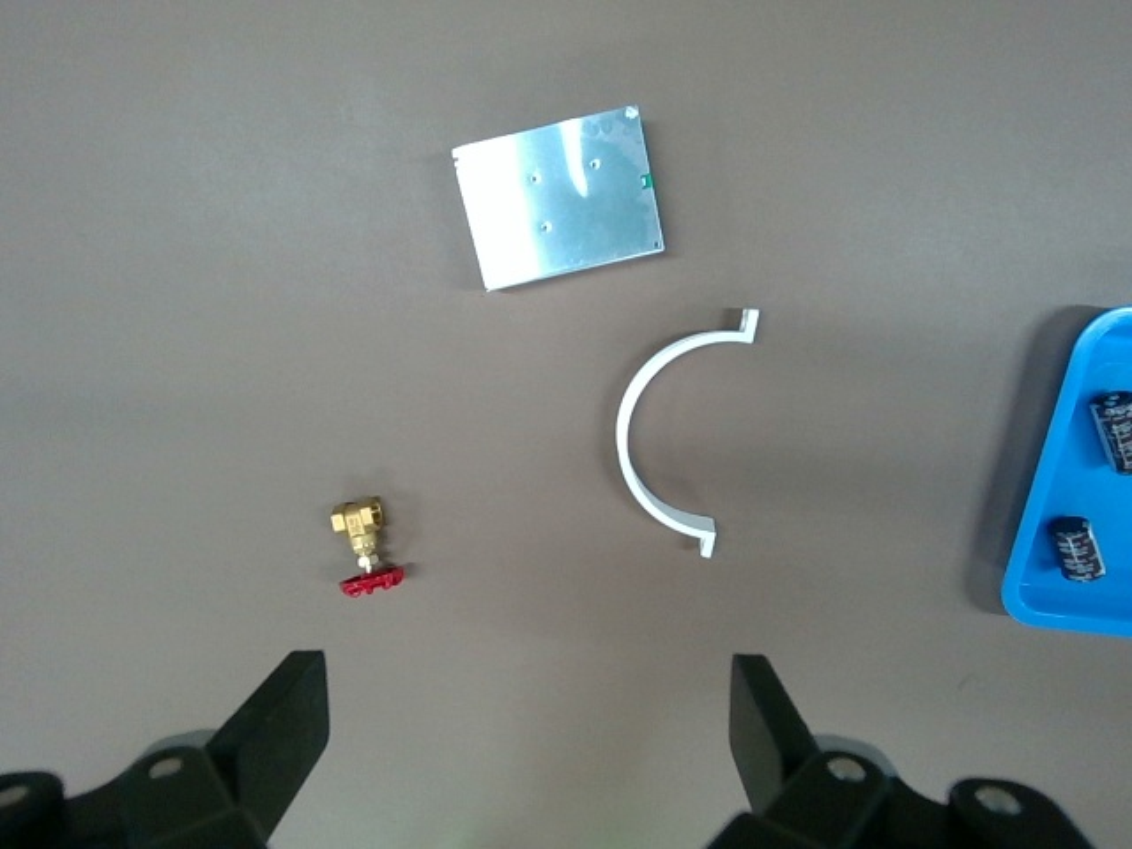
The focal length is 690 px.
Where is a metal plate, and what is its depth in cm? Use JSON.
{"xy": [559, 198], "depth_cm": 47.2}
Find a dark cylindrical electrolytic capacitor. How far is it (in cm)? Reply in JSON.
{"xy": [1070, 531], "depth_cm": 54.5}
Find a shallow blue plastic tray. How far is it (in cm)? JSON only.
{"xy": [1074, 478], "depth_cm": 55.9}
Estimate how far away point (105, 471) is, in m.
0.561
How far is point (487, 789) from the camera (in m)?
0.639
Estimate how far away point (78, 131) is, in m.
0.497
